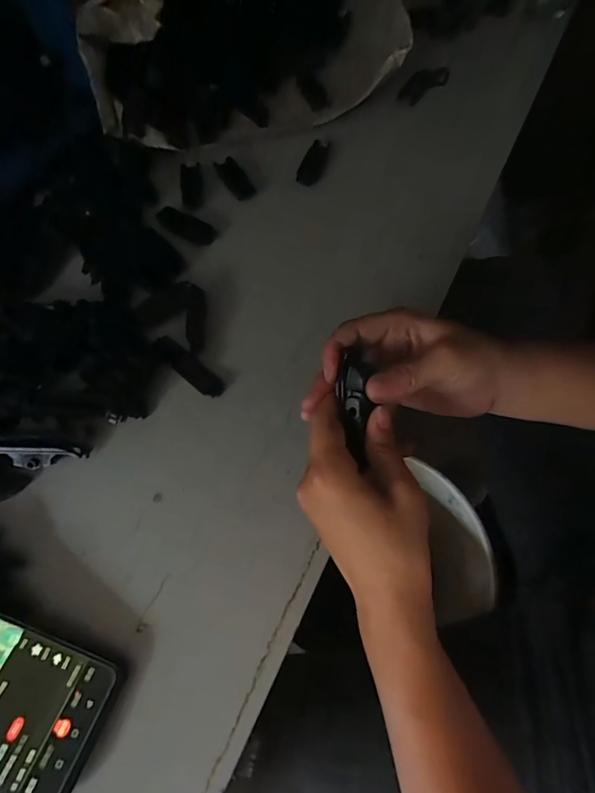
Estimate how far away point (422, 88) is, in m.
0.49
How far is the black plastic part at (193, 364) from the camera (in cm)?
35.5
